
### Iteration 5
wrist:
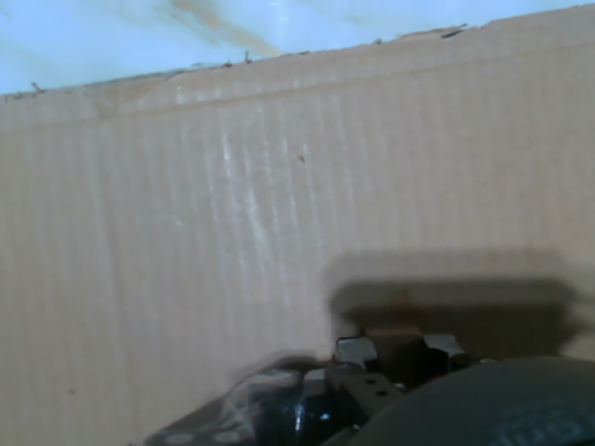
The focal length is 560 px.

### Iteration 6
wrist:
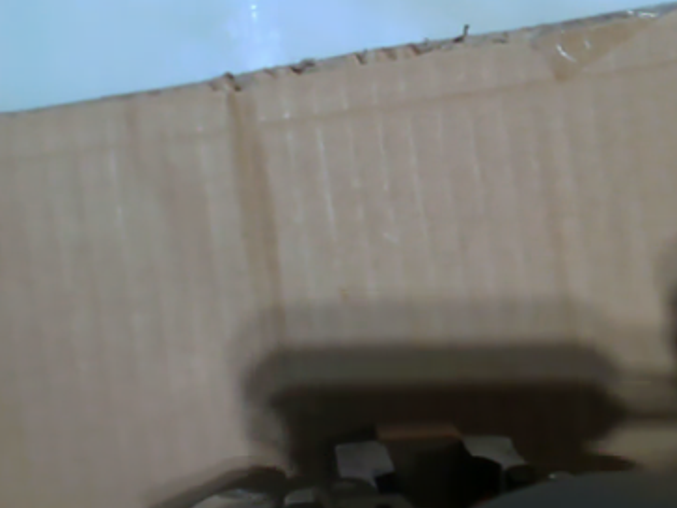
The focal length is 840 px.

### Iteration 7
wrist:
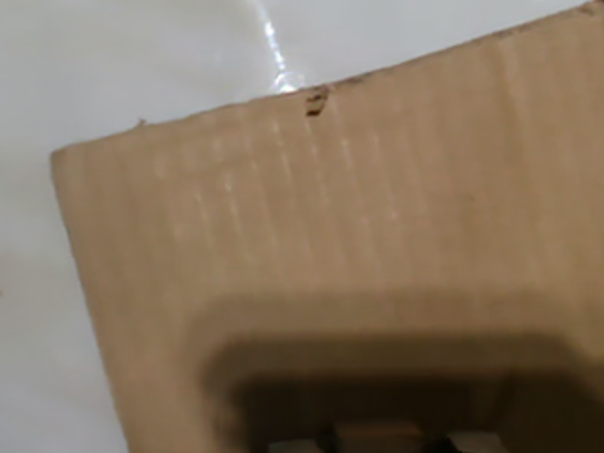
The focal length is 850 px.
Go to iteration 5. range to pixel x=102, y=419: 22.7 cm
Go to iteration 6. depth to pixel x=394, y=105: 22.5 cm
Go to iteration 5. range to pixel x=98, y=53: 23.1 cm
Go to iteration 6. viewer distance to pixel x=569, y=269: 22.7 cm
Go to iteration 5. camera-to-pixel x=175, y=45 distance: 23.0 cm
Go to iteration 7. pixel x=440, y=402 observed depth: 22.5 cm
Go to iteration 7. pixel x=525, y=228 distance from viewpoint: 22.8 cm
